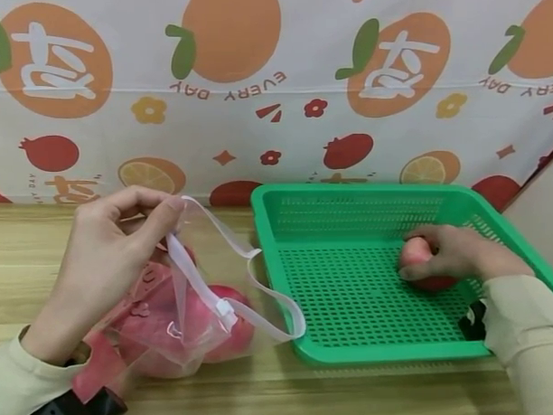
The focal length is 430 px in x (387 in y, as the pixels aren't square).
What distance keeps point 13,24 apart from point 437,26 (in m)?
0.476

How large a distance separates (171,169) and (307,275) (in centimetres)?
25.3

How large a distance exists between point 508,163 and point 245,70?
0.486 metres

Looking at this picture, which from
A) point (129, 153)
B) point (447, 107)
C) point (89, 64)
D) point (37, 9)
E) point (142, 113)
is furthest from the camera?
point (447, 107)

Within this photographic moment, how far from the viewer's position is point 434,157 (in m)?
0.717

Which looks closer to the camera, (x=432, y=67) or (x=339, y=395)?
(x=339, y=395)

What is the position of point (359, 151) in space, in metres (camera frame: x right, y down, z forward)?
(0.122, -0.094, 0.658)

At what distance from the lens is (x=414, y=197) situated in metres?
0.696

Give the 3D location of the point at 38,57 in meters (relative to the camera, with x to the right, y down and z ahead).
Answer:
(-0.256, -0.178, 0.413)

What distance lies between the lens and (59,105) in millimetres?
465

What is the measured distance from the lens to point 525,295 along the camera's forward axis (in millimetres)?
474

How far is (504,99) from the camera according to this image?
2.121ft

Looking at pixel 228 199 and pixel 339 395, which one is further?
pixel 228 199

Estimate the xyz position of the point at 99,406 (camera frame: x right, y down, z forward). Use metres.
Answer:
(-0.128, 0.159, 0.309)

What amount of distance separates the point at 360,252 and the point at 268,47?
1.217 ft

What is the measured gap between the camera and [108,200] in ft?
0.981

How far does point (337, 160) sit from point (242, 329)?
1.101ft

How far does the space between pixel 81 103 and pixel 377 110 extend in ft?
1.276

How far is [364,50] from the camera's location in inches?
20.03

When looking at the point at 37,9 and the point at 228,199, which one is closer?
the point at 37,9

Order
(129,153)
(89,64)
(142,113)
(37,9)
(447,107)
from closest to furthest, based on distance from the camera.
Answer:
(37,9), (89,64), (142,113), (129,153), (447,107)

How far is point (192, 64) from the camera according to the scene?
45.9cm

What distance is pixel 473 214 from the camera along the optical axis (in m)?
0.707
